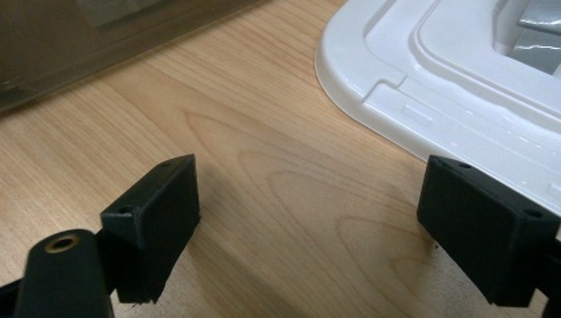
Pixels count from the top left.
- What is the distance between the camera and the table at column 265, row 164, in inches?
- 4.4 in
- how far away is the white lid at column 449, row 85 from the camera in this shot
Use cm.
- 11.9 cm
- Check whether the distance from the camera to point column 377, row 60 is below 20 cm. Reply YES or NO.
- YES
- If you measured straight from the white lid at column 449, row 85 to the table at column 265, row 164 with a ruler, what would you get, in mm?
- 84 mm
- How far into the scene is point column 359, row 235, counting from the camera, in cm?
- 9.8 cm
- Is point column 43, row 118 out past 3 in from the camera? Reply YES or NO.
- YES
